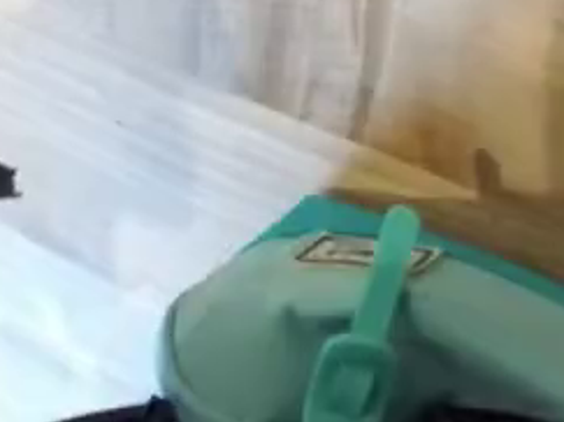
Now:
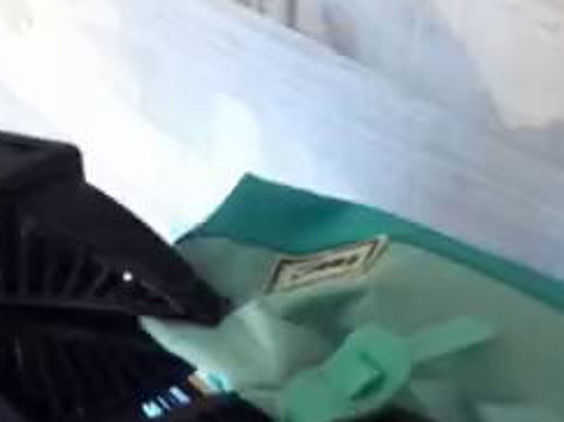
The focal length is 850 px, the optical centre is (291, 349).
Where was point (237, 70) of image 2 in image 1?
[248, 195]
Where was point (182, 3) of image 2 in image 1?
[165, 104]
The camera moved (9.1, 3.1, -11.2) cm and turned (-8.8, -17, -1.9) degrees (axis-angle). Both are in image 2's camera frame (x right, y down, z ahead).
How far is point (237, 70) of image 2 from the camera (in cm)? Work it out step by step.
Same point in image 1: (248, 195)
Lens distortion: small
Corrected for the turn = (248, 195) rotated by (8.8, 17, 1.9) degrees = (517, 50)
Shift in x = 517 − 237 = 280 px
Pixels from centre = 517 − 291 = 226 px
Depth = (focal length × move right − pixels from centre × move ahead) / shift = (850 × 9.1 − 226 × (-11.2)) / 280 = (7735 − (-2531.2)) / 280 = 10266.2 / 280 = 36.7 cm
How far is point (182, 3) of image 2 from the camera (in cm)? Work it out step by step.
Same point in image 1: (165, 104)
Lens distortion: small
Corrected for the turn = (165, 104) rotated by (8.8, 17, 1.9) degrees = (431, -47)
Shift in x = 431 − 182 = 249 px
Pixels from centre = 431 − 291 = 140 px
Depth = (focal length × move right − pixels from centre × move ahead) / shift = (850 × 9.1 − 140 × (-11.2)) / 249 = (7735 − (-1568)) / 249 = 9303 / 249 = 37.4 cm
